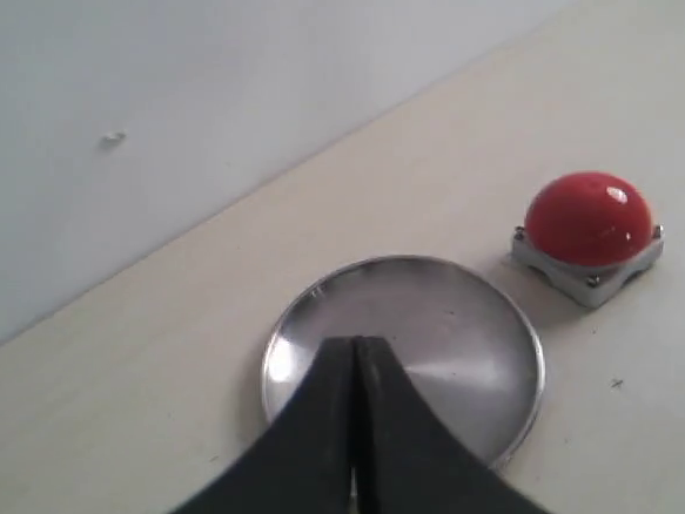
Q1. Can you tell if the spot at (492, 95) is closer to the camera than the red button? Answer yes or no.
A1. no

Q2. Any plate in view? Answer yes or no.
A2. yes

